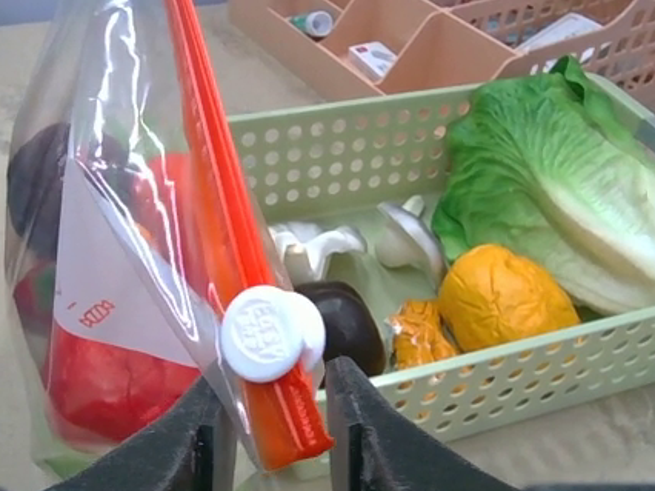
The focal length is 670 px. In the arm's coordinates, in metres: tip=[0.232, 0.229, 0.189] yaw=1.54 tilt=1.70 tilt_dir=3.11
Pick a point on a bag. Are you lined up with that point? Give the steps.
Bag: pixel (159, 251)
Where the gripper would land, going straight down: (280, 368)
Error right in the image ≈ -0.028 m
Error up in the image ≈ 0.018 m
Image right, in the arm's axes = (cos(yaw), sin(yaw)) = (cos(1.54), sin(1.54)) = (0.031, 1.000)
Image up, in the arm's axes = (-sin(yaw), cos(yaw)) = (-1.000, 0.031)
Move = error right × image right + error up × image up = -0.028 × (0.031, 1.000) + 0.018 × (-1.000, 0.031) = (-0.019, -0.027) m
Target = tip + move = (0.232, 0.229) + (-0.019, -0.027) = (0.213, 0.202) m
Length of the move = √((-0.019)² + (-0.027)²) = 0.033 m
Lined up (within 0.02 m)? 0.033 ≥ 0.02, so no
